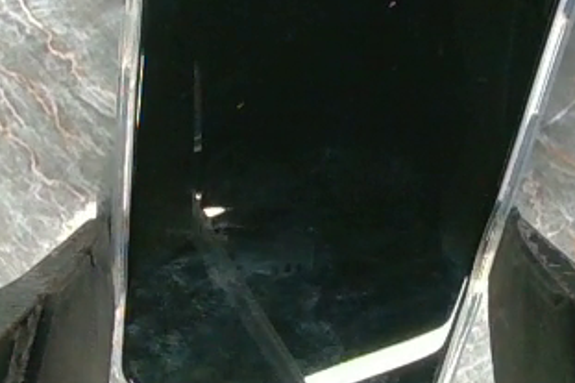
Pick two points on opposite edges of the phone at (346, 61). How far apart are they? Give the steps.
True size ≈ 7.8 cm
Edge pixels: (127, 50), (552, 72)
Apparent size = √((552 - 127)² + (72 - 50)²) = 426 px
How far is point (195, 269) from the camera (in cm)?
14.6
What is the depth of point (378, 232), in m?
0.144
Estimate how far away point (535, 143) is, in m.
0.149
